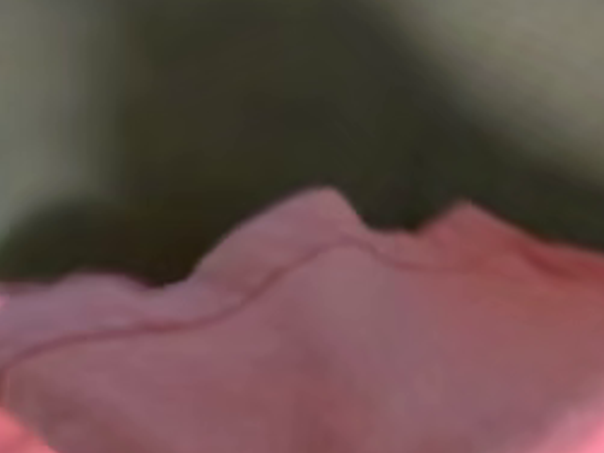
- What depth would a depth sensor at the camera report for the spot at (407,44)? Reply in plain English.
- Looking through the camera, the spot at (407,44) is about 10.1 in away.
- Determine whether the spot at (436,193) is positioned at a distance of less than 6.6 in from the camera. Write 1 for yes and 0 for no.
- 0
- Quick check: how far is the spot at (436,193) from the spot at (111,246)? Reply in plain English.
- The real-world distance between the spot at (436,193) and the spot at (111,246) is approximately 4.1 in.
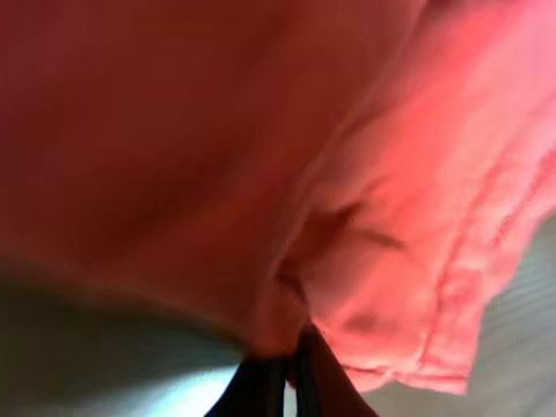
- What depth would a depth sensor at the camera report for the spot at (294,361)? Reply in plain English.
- Looking through the camera, the spot at (294,361) is about 3.2 in away.
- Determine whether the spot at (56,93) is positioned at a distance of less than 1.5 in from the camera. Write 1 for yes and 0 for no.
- 0
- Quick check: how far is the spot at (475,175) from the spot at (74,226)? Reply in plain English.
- The real-world distance between the spot at (475,175) and the spot at (74,226) is approximately 4.1 in.
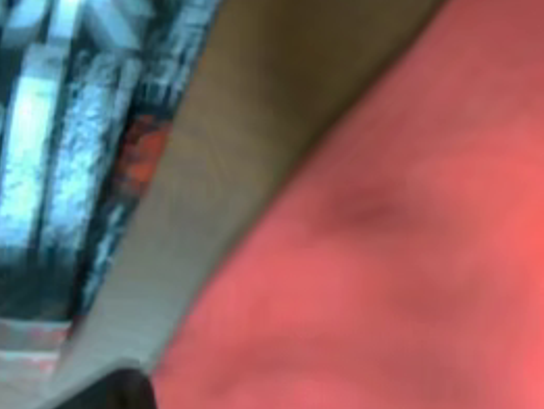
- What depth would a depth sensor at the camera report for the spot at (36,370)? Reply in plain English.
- Looking through the camera, the spot at (36,370) is about 9.8 in away.
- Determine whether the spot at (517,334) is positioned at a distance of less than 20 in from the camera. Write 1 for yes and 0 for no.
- 1
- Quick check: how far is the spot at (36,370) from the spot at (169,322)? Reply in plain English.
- The real-world distance between the spot at (36,370) and the spot at (169,322) is approximately 1.8 in.
